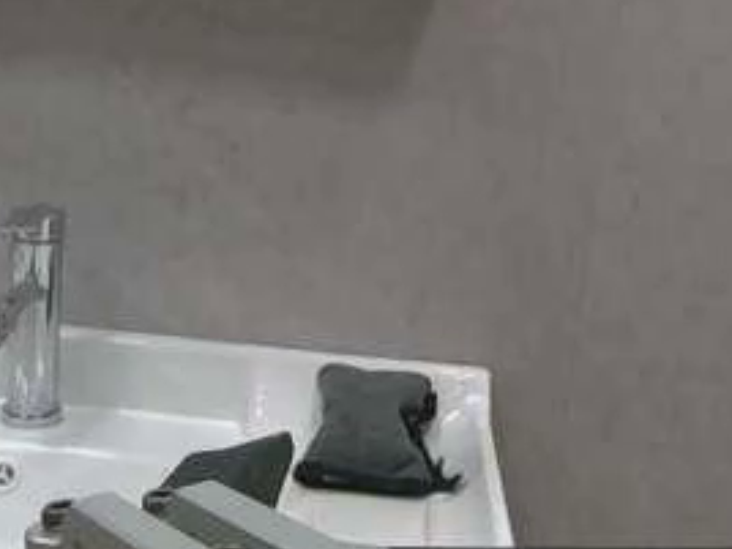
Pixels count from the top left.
Question: need distance the surface at (64, 192) to the surface at (468, 484)
Answer: About 18.0 inches

Question: Estimate how far from the lens the surface at (468, 484) is.
Answer: About 33.1 inches

Question: What depth would a depth sensor at the camera report for the surface at (66, 438)?
Answer: About 37.6 inches

Question: Taking the surface at (405, 533) as the closer one, how much farther is the surface at (681, 315)?
Answer: About 7.1 inches

Question: What's the range from the camera to the surface at (64, 192)?
Answer: About 39.4 inches

Question: Please report the distance between the lens and the surface at (389, 290).
Answer: About 39.6 inches

Question: What depth does the camera see the surface at (443, 176) at?
Answer: About 38.5 inches

Question: In three-dimensional space, how far apart are the surface at (66, 438) and the surface at (443, 176)?
Answer: About 15.7 inches

